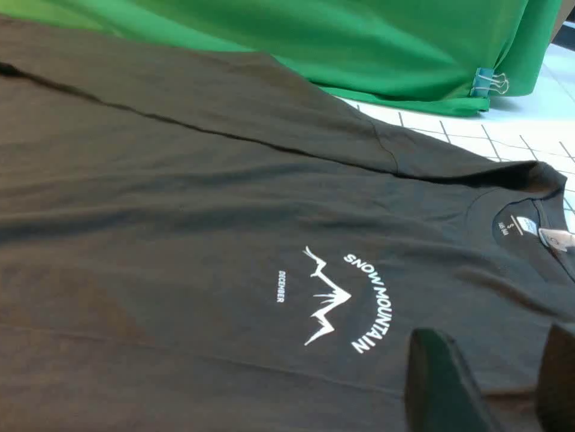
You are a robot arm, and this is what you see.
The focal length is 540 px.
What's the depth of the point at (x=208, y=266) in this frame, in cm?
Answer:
35.4 cm.
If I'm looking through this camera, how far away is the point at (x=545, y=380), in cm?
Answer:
10.8 cm.
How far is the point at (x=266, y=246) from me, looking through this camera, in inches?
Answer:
15.0 in.
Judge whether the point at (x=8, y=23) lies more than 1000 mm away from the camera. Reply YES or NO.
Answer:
NO.
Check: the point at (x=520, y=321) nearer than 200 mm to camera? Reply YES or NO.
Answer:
NO.
